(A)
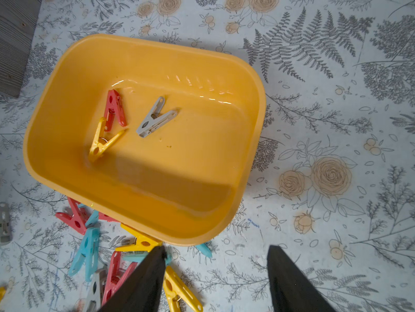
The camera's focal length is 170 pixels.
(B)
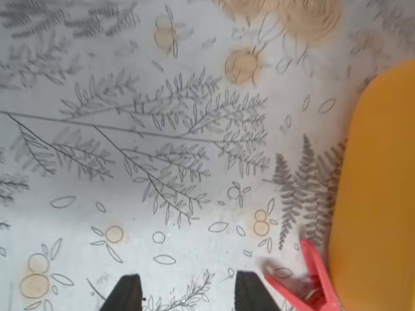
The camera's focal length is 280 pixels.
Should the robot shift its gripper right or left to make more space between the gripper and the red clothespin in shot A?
right

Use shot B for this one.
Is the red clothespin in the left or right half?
right

